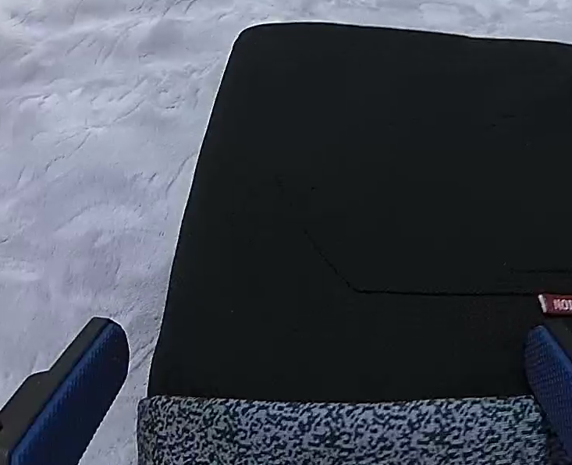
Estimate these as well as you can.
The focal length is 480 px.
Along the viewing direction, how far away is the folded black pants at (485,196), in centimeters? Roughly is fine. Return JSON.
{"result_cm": 14}

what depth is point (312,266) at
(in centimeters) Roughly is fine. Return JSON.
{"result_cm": 13}

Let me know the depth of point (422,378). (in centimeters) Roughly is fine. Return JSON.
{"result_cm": 11}

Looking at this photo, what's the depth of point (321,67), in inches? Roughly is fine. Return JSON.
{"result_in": 7}

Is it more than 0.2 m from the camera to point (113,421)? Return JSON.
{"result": false}

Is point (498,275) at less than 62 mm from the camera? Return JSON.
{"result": false}

